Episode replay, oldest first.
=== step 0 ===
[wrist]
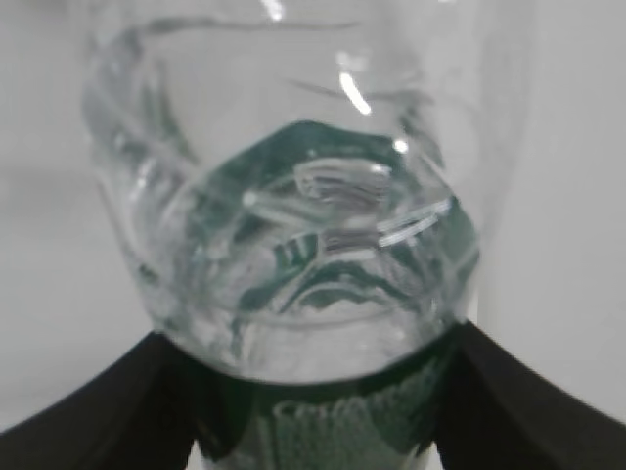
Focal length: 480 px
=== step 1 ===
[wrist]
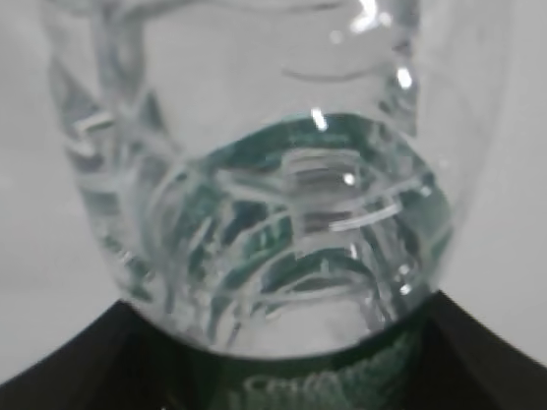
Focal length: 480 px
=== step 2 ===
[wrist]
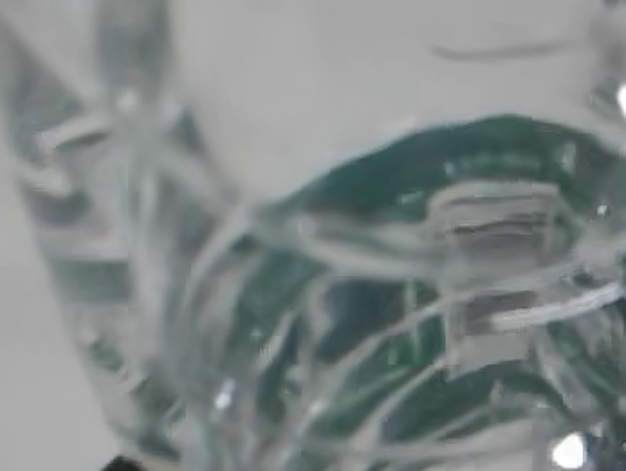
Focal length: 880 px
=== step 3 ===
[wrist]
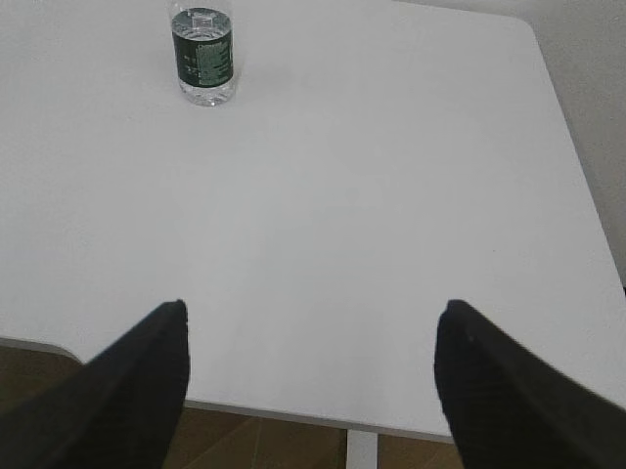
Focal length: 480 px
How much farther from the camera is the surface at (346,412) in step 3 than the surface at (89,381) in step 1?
0.251 meters.

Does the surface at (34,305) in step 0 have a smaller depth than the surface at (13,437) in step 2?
Yes.

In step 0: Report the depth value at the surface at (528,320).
0.404 meters.

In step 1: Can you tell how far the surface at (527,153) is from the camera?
0.334 meters.

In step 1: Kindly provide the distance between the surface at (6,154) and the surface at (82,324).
0.111 meters.

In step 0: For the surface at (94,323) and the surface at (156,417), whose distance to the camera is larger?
The surface at (94,323).

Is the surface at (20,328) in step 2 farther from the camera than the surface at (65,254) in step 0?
Yes.

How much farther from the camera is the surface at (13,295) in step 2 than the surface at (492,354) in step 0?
0.195 meters.

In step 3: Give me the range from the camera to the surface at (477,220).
0.449 meters.

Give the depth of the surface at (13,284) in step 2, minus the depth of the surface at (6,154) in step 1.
0.068 meters.

